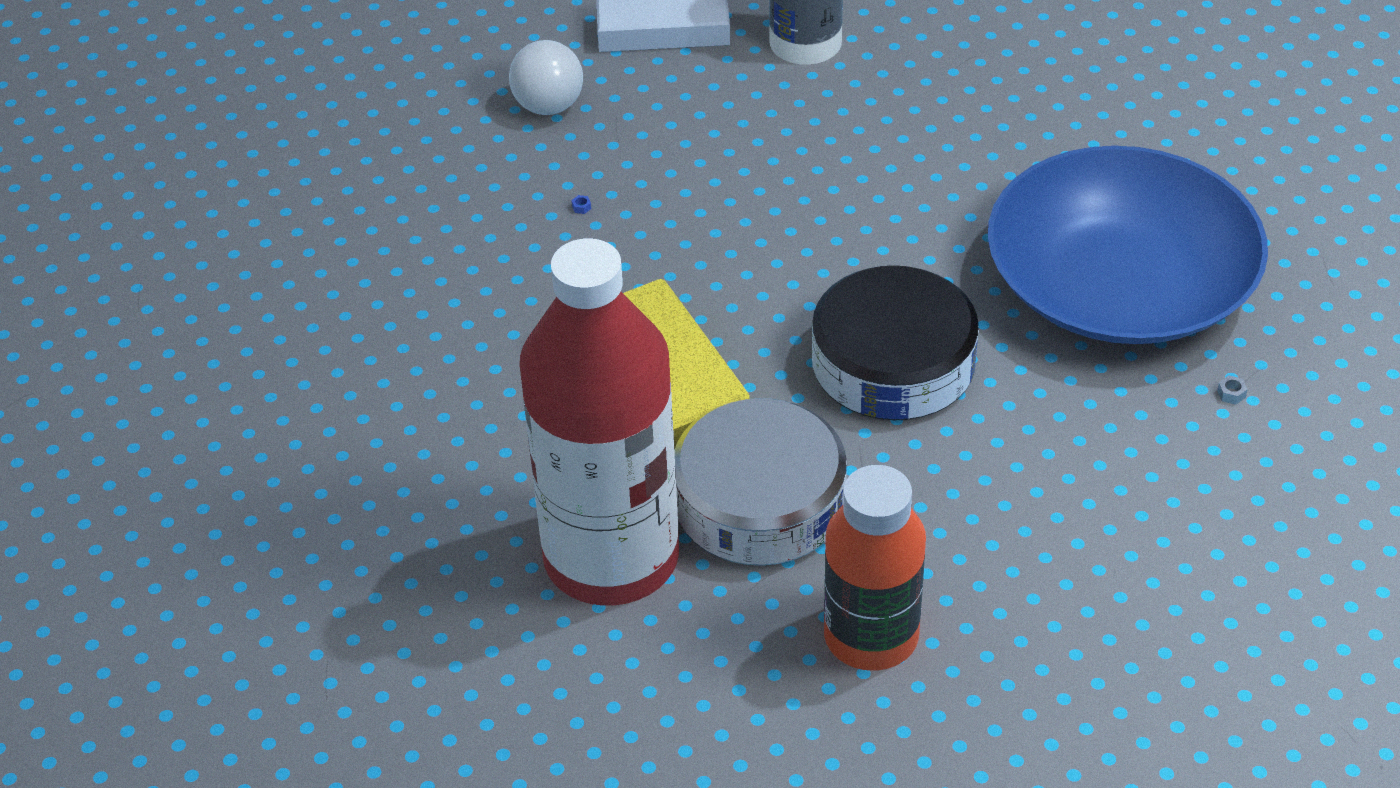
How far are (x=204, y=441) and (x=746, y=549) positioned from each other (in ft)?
0.956

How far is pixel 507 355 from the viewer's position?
1247 mm

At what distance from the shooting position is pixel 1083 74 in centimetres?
138.9

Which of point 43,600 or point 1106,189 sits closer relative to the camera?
point 43,600

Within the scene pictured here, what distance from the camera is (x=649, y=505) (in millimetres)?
1091

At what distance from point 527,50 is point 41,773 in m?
0.504

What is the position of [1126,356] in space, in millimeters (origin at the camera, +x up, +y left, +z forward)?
(20, -223, 1235)

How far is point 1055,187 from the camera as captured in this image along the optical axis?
50.94 inches

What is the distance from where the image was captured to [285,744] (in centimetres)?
108.4

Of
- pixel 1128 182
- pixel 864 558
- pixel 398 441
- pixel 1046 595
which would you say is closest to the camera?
pixel 864 558

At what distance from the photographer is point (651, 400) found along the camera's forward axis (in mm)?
1044

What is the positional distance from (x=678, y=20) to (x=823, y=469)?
0.375 metres

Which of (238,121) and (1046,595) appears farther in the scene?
(238,121)

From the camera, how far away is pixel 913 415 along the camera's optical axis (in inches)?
47.31

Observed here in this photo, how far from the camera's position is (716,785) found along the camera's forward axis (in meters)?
1.063

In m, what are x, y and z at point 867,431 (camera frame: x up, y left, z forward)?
(-0.019, -0.085, 1.204)

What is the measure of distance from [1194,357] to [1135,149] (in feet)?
0.432

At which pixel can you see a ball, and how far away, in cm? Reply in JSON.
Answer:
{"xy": [546, 77], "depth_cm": 134.6}
